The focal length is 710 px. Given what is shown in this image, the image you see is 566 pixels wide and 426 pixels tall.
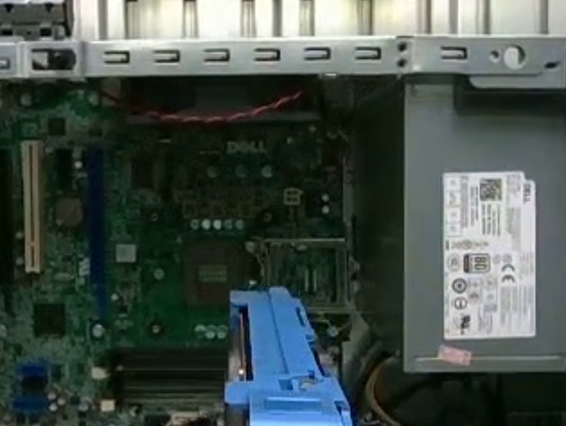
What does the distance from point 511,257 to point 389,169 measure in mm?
72

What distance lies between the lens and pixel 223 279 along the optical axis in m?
0.469

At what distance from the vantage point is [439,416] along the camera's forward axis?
0.494 metres

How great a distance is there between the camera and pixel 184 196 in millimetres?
464

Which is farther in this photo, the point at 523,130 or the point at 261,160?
the point at 261,160

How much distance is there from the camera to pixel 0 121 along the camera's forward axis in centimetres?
45.5

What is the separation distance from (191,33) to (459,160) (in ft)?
0.732

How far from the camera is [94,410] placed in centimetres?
47.2

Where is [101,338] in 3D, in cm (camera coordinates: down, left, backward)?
(8.4, 12.1, -46.8)

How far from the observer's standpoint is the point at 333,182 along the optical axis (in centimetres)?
46.8

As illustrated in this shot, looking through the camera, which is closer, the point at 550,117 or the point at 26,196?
the point at 550,117

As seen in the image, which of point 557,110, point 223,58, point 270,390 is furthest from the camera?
point 557,110

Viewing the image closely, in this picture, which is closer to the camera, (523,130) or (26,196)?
(523,130)

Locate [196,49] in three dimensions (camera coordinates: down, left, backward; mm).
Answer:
(-71, 38, -306)

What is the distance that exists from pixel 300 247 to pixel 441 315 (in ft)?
0.476

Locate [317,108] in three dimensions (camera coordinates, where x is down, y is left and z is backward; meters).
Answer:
(-0.048, -0.015, -0.327)

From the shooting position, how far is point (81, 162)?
17.85 inches

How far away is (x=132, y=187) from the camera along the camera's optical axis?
0.462 metres

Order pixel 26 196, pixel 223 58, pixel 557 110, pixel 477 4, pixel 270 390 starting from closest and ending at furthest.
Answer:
1. pixel 270 390
2. pixel 223 58
3. pixel 557 110
4. pixel 26 196
5. pixel 477 4

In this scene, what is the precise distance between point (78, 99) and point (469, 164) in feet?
0.844

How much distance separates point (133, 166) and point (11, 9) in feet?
0.474

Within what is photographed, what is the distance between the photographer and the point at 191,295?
46.8 centimetres

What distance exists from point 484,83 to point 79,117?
0.262 metres
